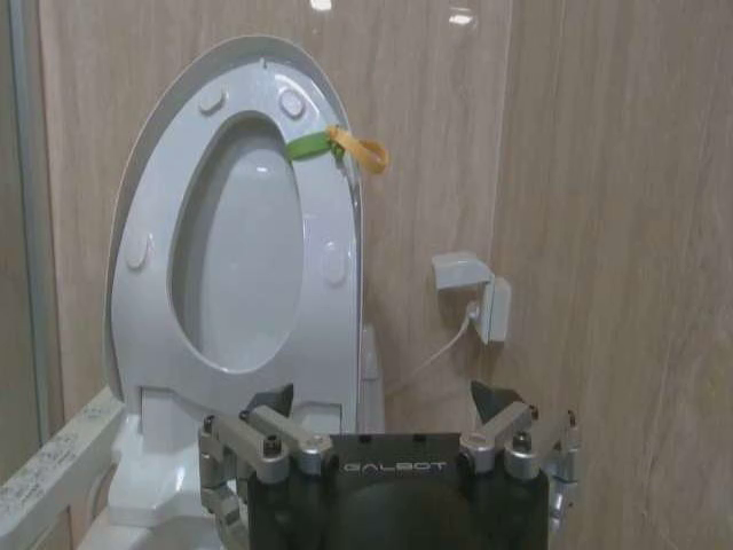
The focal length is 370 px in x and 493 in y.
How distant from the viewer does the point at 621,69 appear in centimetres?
48.9

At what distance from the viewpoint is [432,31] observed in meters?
0.84

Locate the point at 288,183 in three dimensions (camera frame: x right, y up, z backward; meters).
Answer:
(-0.138, 0.121, -0.607)

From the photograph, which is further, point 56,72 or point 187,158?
point 56,72

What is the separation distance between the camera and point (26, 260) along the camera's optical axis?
34.63 inches

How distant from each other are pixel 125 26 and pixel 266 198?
58.3 centimetres

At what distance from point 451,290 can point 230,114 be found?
555 millimetres

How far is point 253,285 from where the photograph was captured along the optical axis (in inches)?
24.05

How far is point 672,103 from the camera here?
0.40 metres

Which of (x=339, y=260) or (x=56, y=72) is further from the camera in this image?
(x=56, y=72)

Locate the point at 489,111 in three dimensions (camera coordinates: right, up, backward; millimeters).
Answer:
(272, 294, -848)

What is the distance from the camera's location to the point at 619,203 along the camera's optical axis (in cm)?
47.7

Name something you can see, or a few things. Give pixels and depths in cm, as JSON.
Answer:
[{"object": "lid", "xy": [236, 264], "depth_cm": 60.8}]

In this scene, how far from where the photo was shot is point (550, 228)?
66.1 centimetres

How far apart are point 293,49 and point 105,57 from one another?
1.870 ft

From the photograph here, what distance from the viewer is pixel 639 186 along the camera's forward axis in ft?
1.45

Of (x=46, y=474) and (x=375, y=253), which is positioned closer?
(x=46, y=474)

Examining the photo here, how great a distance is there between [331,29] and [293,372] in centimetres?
62.0
